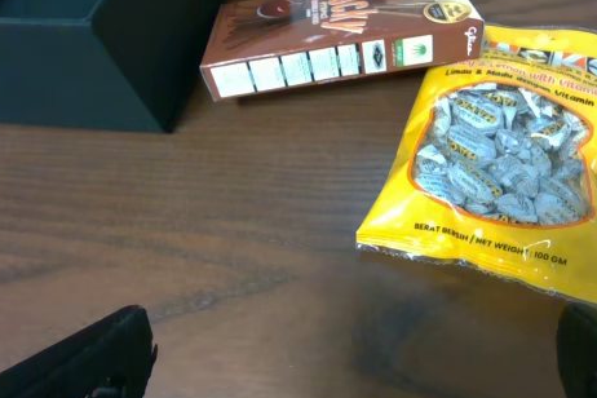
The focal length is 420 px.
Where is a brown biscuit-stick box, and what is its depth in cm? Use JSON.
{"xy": [344, 31], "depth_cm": 21.8}
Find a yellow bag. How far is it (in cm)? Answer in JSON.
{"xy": [490, 203], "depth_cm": 17.9}
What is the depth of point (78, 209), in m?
0.22
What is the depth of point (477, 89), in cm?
20.9
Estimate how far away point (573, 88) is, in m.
0.21
